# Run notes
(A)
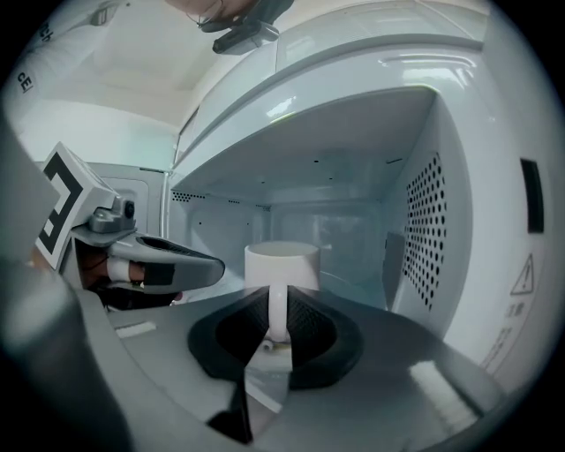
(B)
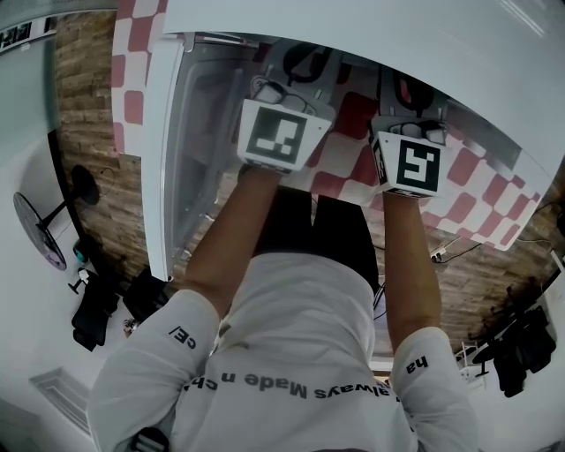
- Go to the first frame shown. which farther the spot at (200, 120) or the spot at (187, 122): The spot at (187, 122)
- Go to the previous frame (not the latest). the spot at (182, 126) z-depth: 6 feet
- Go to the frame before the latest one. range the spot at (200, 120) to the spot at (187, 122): 3 feet
